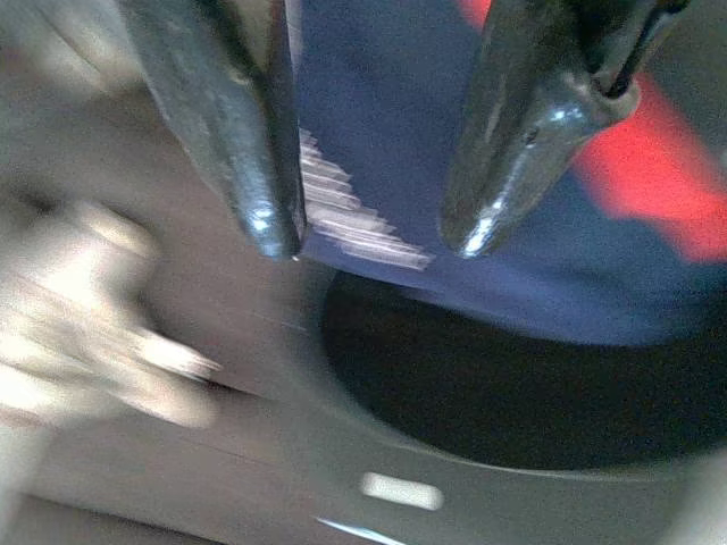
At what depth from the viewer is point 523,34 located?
0.202 feet

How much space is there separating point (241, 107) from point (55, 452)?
1.083 m

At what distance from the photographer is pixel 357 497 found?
38.0 cm

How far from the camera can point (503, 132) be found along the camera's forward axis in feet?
0.217

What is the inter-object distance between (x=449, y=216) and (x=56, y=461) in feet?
3.530

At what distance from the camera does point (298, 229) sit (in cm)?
8.8

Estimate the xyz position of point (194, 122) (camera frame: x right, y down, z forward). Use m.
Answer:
(-0.023, -0.021, 0.061)

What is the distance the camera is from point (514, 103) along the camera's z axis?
6.3 cm

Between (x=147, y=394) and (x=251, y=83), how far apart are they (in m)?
0.958

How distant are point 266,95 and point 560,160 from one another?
1.66 inches

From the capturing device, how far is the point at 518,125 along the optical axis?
0.208 ft

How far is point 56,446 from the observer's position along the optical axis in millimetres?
889

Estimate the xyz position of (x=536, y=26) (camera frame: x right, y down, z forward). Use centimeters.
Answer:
(2.3, -3.3, 6.0)

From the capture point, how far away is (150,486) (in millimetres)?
884

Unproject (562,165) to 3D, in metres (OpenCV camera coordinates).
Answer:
(0.029, -0.016, 0.067)

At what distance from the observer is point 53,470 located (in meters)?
0.883
